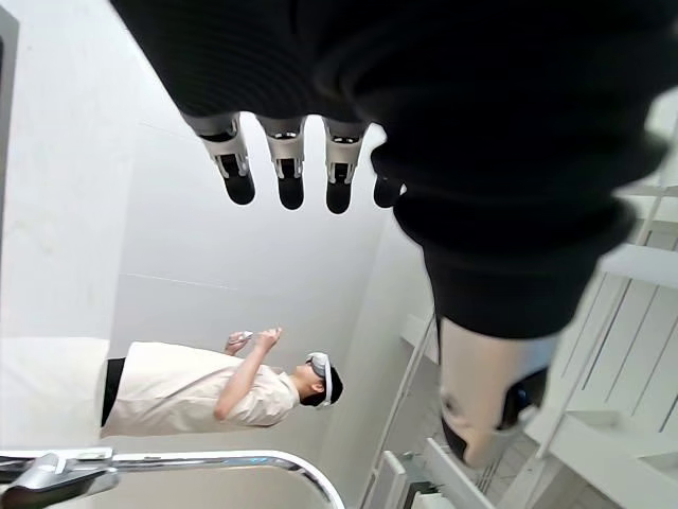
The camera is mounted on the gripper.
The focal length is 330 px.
1. Camera distance of point (304,107), in millimetres?
roughly 79 mm
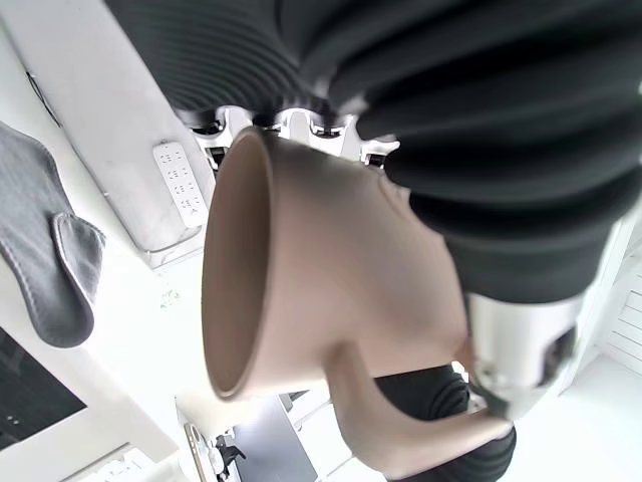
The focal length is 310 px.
2. Camera distance of point (58,197), in millimetres?
roughly 426 mm
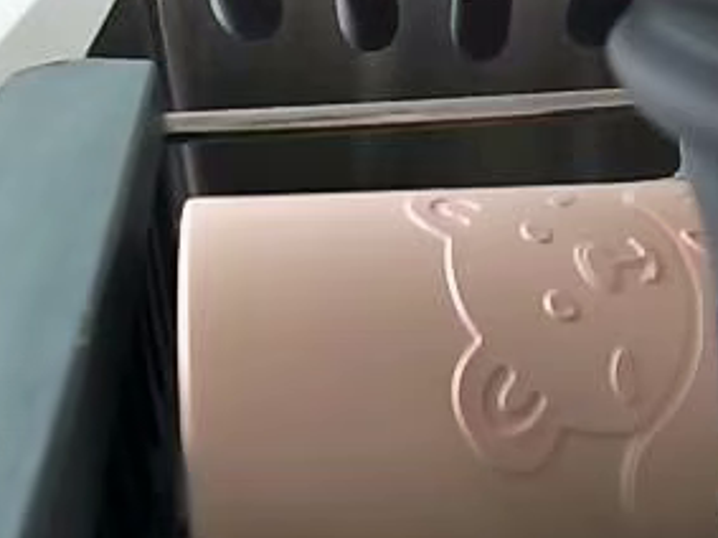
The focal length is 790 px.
3. Camera distance of point (541,409), in millimetres?
roughly 101 mm
